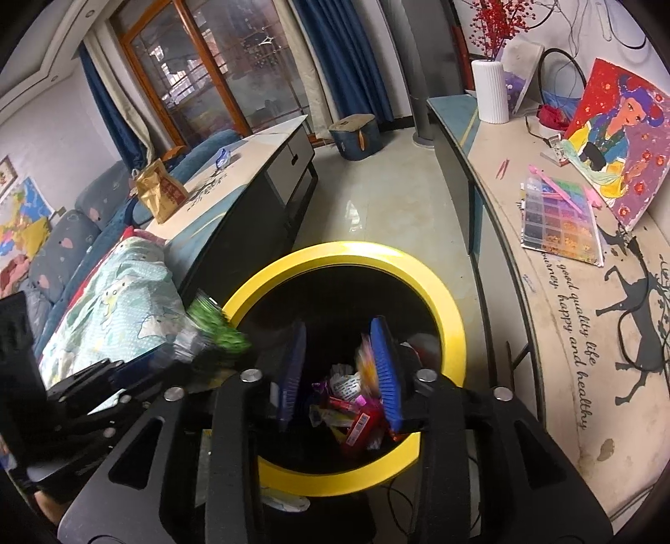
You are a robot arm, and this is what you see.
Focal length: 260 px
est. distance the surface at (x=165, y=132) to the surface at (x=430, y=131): 2.6 m
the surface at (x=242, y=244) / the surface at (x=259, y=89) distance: 1.9 m
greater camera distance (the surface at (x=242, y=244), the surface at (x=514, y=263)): the surface at (x=242, y=244)
